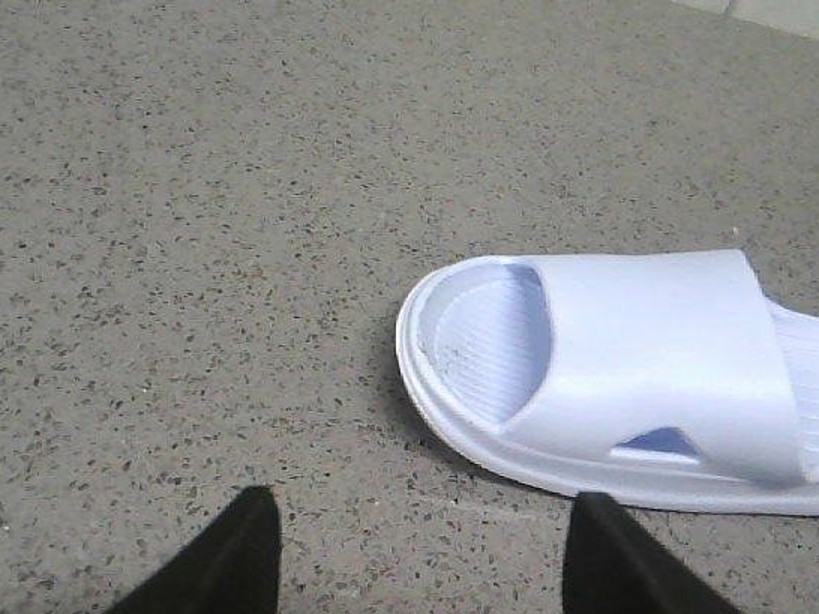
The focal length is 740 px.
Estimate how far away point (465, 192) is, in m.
0.345
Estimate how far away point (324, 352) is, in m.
0.270
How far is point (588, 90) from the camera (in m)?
0.428
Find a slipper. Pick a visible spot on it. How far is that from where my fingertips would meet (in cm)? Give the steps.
Where the fingertips would meet: pixel (427, 541), depth ≈ 11.6 cm
Slipper: pixel (647, 382), depth ≈ 23.4 cm
Ahead = object depth - fingertip depth = 23.4 - 11.6 = 11.8 cm
Right of the fingertips ≈ 6.9 cm
Down from the fingertips ≈ -1.7 cm
Distance = √(ahead² + right² + down²) = √(11.8² + 6.9² + (-1.7)²) = 13.8 cm
